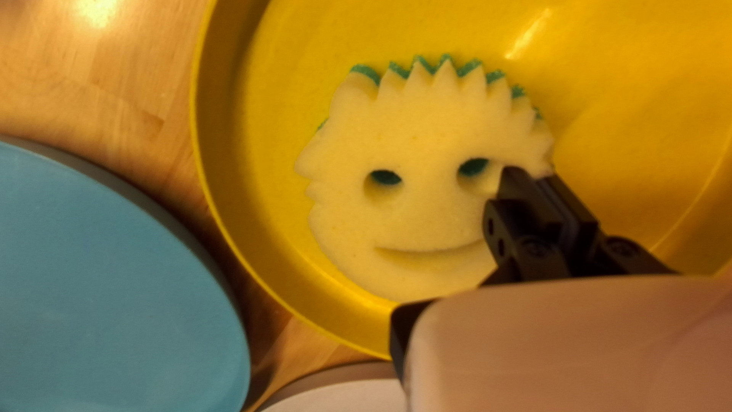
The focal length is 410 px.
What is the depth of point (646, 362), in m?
0.063
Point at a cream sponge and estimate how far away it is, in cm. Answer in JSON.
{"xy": [428, 126], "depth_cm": 14.5}
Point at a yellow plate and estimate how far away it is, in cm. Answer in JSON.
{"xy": [618, 63], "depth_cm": 16.9}
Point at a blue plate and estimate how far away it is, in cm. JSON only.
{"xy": [123, 341], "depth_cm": 25.6}
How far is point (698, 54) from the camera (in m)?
0.166
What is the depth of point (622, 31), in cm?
16.3
